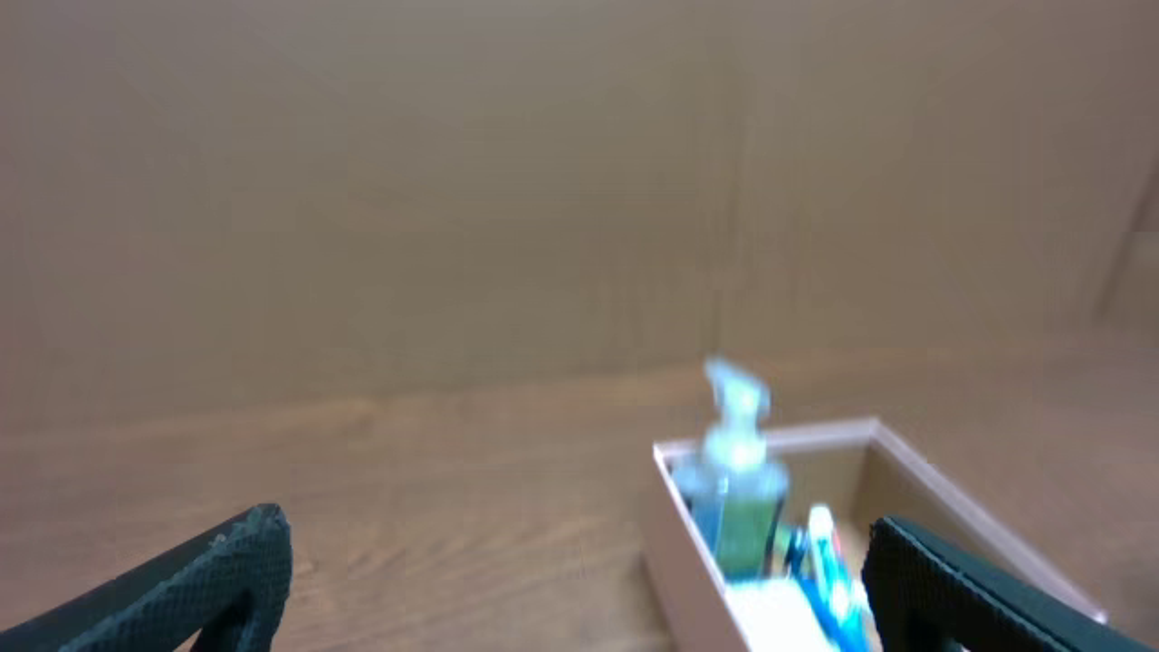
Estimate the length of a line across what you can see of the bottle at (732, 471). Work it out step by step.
Physical size ≈ 6.8 cm
Endpoints: (689, 459), (787, 487)
Size in the image = √((787 − 689)² + (487 − 459)²) = 102 px
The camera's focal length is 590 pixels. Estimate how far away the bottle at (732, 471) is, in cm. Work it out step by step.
Depth = focal length × physical size ÷ size in the image = 590 × 6.8 ÷ 102 = 39.3 cm
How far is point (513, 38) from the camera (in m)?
0.566
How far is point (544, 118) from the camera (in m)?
0.604
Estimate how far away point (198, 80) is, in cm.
51.5
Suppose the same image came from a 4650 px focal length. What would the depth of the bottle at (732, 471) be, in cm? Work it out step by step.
Depth = focal length × physical size ÷ size in the image = 4650 × 6.8 ÷ 102 = 310.0 cm
